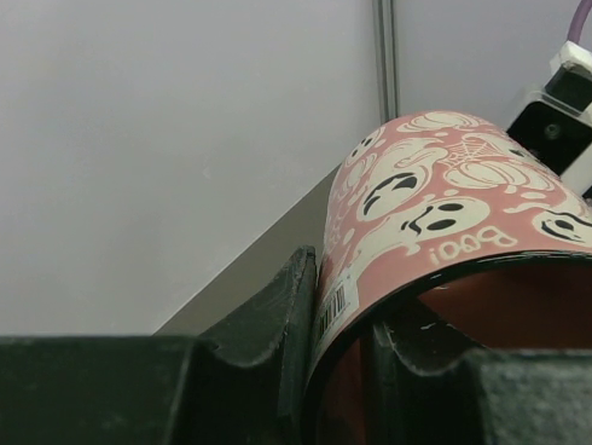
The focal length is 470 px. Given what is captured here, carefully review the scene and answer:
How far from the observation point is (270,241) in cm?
79.0

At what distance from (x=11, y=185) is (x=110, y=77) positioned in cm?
14.5

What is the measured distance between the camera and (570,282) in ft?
0.43

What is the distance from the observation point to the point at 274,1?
0.63m

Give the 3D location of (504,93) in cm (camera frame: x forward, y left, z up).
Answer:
(75.1, -34.8, 21.5)

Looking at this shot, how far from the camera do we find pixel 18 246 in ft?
1.66

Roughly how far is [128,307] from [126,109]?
26.4cm

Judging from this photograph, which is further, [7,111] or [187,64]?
[187,64]

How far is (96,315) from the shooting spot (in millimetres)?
612

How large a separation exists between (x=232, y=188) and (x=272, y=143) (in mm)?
97

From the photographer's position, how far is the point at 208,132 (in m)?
0.63

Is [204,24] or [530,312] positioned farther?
[204,24]

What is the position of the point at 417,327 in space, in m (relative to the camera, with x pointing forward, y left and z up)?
(0.083, -0.022, -0.019)

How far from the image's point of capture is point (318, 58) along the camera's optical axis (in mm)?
741

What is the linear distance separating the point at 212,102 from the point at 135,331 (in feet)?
1.08

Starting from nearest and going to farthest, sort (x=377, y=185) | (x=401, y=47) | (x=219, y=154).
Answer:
(x=377, y=185)
(x=219, y=154)
(x=401, y=47)

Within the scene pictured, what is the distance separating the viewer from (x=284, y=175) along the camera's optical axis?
789 mm

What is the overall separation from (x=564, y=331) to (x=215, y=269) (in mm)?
644

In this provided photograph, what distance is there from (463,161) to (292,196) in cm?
70.5

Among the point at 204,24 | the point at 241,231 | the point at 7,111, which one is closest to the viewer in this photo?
the point at 7,111

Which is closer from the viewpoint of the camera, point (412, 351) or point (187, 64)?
point (412, 351)

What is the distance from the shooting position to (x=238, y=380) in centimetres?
4.6

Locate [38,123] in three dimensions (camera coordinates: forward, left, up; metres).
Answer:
(0.474, 0.251, 0.097)
